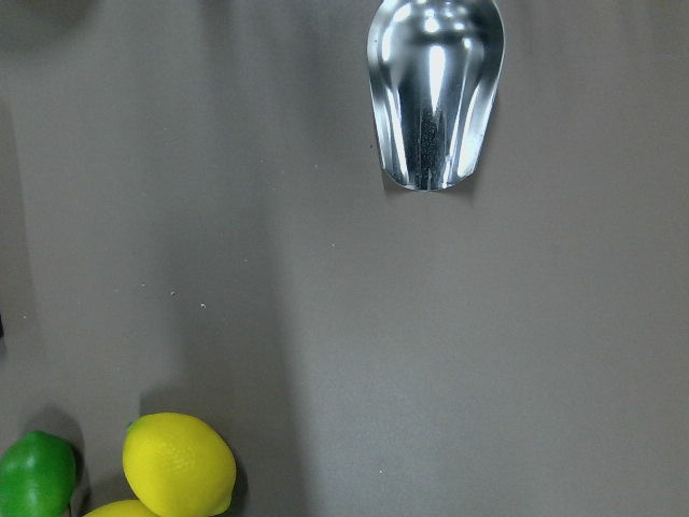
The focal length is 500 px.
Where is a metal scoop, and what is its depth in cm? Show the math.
Position in the image: (436, 51)
Opposite edges: (371, 95), (494, 95)
Size in pixels = 494 − 371 = 123 px
Real size ≈ 9.0 cm
Distance from the camera = focal length × real size ÷ size in pixels = 500 × 9.0 ÷ 123 = 36.6 cm
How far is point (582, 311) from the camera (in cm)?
38.8
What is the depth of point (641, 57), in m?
0.383
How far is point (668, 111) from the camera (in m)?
0.382
